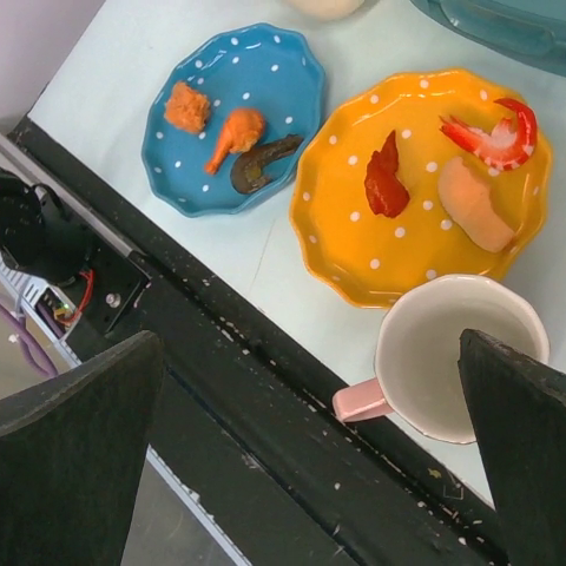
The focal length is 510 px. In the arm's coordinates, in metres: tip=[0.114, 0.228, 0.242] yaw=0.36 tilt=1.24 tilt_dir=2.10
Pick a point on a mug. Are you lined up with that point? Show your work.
Mug: pixel (445, 360)
Spot straight below the gripper: (427, 390)
Gap right in the picture ≈ 0.008 m
Gap up in the picture ≈ 0.017 m
Picture right, in the arm's axes = (cos(yaw), sin(yaw)) = (cos(0.36), sin(0.36)) = (0.936, 0.352)
Picture up, in the arm's axes = (-sin(yaw), cos(yaw)) = (-0.352, 0.936)
Move = gap right * picture right + gap up * picture up = 0.008 * (0.936, 0.352) + 0.017 * (-0.352, 0.936) = (0.002, 0.019) m
Target = tip + move = (0.114, 0.228) + (0.002, 0.019) = (0.116, 0.247) m
Distance to move = sqrt(0.002^2 + 0.019^2) = 0.019 m
Lined up (within 0.02 m)? 0.019 < 0.02, so yes
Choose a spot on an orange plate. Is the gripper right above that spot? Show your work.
Orange plate: pixel (337, 235)
Spot straight below the gripper: (427, 390)
Gap right in the picture ≈ -0.079 m
Gap up in the picture ≈ 0.133 m
Picture right, in the arm's axes = (cos(yaw), sin(yaw)) = (cos(0.36), sin(0.36)) = (0.936, 0.352)
Picture up, in the arm's axes = (-sin(yaw), cos(yaw)) = (-0.352, 0.936)
Move = gap right * picture right + gap up * picture up = -0.079 * (0.936, 0.352) + 0.133 * (-0.352, 0.936) = (-0.121, 0.097) m
Target = tip + move = (0.114, 0.228) + (-0.121, 0.097) = (-0.007, 0.325) m
Distance to move = sqrt((-0.121)^2 + 0.097^2) = 0.155 m
Lined up (within 0.02 m)? 0.155 >= 0.02, so no
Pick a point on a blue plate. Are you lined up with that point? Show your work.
Blue plate: pixel (280, 94)
Spot straight below the gripper: (427, 390)
Gap right in the picture ≈ -0.131 m
Gap up in the picture ≈ 0.281 m
Picture right, in the arm's axes = (cos(yaw), sin(yaw)) = (cos(0.36), sin(0.36)) = (0.936, 0.352)
Picture up, in the arm's axes = (-sin(yaw), cos(yaw)) = (-0.352, 0.936)
Move = gap right * picture right + gap up * picture up = -0.131 * (0.936, 0.352) + 0.281 * (-0.352, 0.936) = (-0.222, 0.217) m
Target = tip + move = (0.114, 0.228) + (-0.222, 0.217) = (-0.108, 0.445) m
Distance to move = sqrt((-0.222)^2 + 0.217^2) = 0.310 m
Lined up (within 0.02 m)? 0.310 >= 0.02, so no
